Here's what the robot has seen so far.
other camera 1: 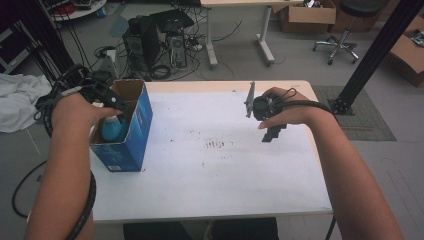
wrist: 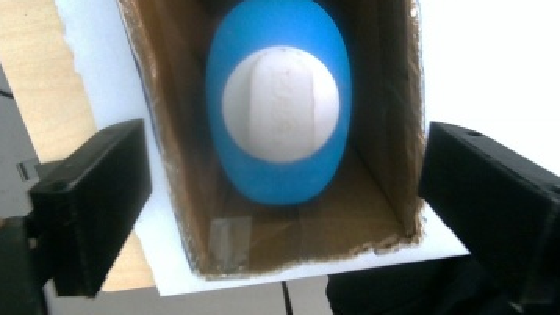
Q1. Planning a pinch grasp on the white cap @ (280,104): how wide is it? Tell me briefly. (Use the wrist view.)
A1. The white cap @ (280,104): about 0.032m.

